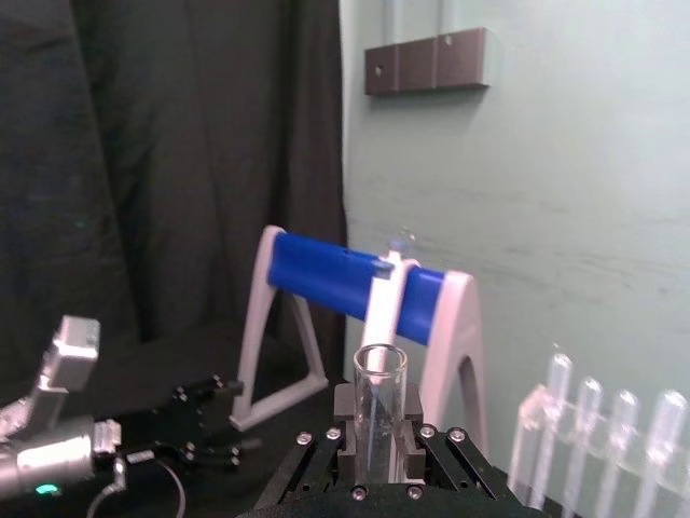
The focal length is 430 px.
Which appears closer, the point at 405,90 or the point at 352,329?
the point at 405,90

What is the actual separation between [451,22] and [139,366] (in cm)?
83.4

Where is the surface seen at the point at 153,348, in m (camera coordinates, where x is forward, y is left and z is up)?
(0.824, 0.372, -0.172)

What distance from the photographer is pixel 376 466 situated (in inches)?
5.40

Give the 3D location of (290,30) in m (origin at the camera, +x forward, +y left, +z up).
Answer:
(0.861, 0.109, 0.467)

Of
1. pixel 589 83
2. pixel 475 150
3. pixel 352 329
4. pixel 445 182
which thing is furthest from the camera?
pixel 352 329

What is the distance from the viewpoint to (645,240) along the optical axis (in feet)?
2.038

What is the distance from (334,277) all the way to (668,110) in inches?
20.08

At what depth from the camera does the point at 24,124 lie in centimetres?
63.2

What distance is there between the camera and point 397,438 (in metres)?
0.137

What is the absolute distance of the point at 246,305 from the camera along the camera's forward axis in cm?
98.2

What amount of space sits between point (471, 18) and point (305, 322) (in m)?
0.592

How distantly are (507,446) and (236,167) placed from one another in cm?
80.6

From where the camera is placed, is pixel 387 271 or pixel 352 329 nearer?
pixel 387 271

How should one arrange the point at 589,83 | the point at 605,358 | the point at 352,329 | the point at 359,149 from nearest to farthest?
the point at 589,83 < the point at 605,358 < the point at 359,149 < the point at 352,329

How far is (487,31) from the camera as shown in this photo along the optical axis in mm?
698

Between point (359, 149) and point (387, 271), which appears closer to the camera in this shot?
point (387, 271)

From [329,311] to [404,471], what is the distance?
991 millimetres

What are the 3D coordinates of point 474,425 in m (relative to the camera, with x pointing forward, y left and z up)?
(0.478, -0.148, -0.188)

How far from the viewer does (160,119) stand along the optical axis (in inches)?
30.34

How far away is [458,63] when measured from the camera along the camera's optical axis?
0.729m

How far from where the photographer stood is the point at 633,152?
60.9 cm

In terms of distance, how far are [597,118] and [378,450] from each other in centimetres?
67.7
